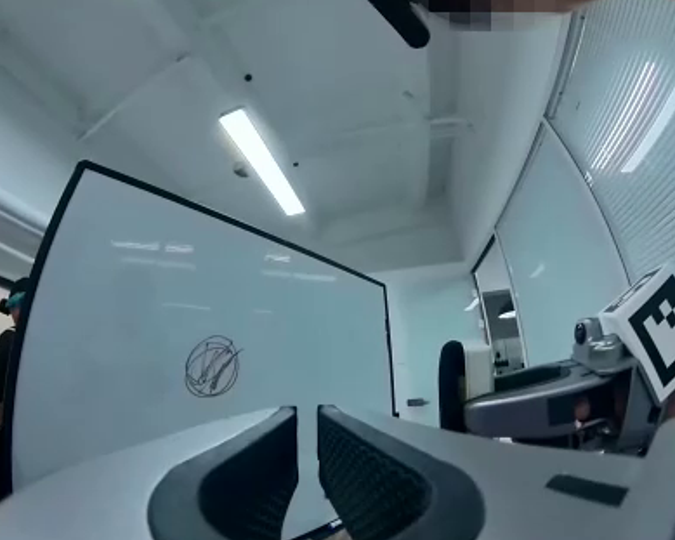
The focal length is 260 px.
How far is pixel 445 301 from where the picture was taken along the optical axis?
2928 millimetres

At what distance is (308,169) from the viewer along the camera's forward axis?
9.200 feet

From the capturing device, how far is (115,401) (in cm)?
35.3

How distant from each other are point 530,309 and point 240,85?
2.759 meters

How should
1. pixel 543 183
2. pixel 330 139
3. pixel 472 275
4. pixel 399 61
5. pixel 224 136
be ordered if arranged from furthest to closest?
pixel 472 275 → pixel 330 139 → pixel 224 136 → pixel 399 61 → pixel 543 183

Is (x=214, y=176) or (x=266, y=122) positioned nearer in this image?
(x=266, y=122)

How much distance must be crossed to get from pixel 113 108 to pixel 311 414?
245.8cm

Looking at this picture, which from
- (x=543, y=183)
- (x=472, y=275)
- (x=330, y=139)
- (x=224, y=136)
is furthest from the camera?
(x=472, y=275)

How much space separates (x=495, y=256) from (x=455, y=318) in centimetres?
81.9

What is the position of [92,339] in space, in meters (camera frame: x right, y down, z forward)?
(-0.454, 0.126, 0.357)

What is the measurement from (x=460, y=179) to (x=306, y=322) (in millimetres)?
2653

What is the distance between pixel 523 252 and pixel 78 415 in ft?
7.474

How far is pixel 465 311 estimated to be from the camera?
9.213ft

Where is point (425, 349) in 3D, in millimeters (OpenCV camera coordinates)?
(1000, 881, 2806)

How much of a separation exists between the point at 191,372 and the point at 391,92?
2.507m

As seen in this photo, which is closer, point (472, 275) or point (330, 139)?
point (330, 139)

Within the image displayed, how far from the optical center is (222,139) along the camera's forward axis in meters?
2.127

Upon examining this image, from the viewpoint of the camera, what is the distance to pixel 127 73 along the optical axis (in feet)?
4.348

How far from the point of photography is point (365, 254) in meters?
3.510

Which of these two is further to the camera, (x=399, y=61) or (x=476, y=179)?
(x=476, y=179)

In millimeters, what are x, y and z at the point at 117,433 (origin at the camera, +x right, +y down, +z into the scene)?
(-403, 303, 334)

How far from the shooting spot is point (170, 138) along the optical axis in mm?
1968

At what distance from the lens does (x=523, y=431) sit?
139 millimetres
